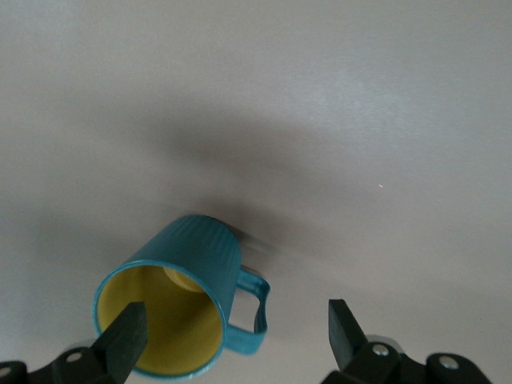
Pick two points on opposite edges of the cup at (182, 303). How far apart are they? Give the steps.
True size: about 8.0 cm
Edge pixels: (138, 250), (221, 351)
Apparent size = sqrt((221 - 138)^2 + (351 - 250)^2) = 131 px
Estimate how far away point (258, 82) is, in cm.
23.0
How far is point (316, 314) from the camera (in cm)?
27.1
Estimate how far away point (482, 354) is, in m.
0.266
